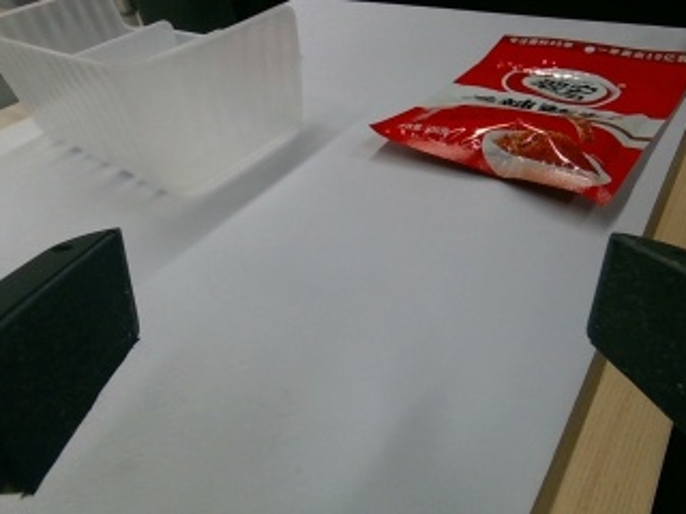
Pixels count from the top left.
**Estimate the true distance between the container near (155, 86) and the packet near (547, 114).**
~24.2 cm

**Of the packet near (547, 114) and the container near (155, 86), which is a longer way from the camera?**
the packet

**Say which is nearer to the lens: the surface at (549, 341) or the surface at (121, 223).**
the surface at (549, 341)

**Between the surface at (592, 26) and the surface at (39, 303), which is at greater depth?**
the surface at (592, 26)

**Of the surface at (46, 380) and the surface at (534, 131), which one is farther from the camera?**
the surface at (534, 131)

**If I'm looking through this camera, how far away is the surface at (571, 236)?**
~25.0 cm

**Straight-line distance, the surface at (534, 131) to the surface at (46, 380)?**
~28.6 cm

